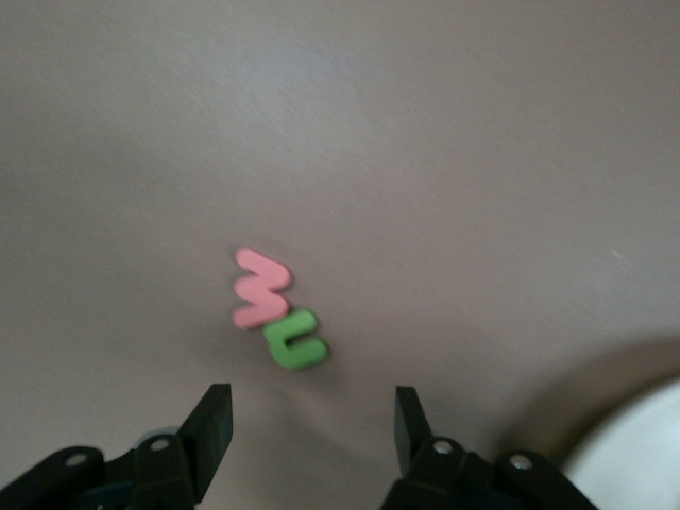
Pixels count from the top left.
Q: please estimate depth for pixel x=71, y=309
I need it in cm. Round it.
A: The camera is 20 cm from pixel x=71, y=309.
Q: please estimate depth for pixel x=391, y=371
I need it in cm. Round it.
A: The camera is 19 cm from pixel x=391, y=371.
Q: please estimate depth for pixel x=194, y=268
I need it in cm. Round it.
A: The camera is 20 cm from pixel x=194, y=268.
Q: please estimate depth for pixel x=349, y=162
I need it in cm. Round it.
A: The camera is 19 cm from pixel x=349, y=162.
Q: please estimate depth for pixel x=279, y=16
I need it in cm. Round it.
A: The camera is 19 cm from pixel x=279, y=16.
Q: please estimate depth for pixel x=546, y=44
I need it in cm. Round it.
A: The camera is 19 cm from pixel x=546, y=44.
